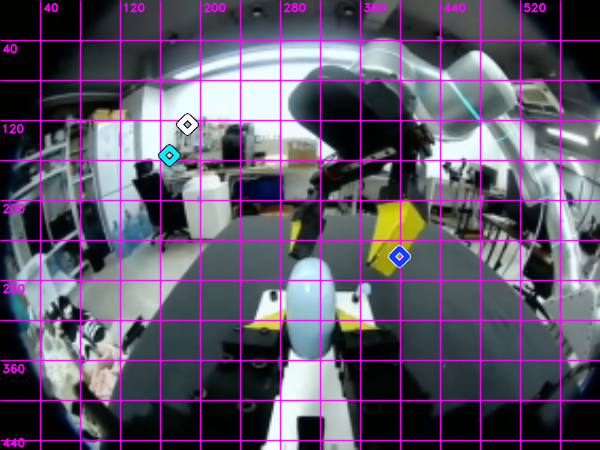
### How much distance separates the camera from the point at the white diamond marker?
That's 2479 mm.

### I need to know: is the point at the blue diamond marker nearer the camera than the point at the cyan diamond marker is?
yes

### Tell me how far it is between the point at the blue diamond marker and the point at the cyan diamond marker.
Approximately 3905 mm.

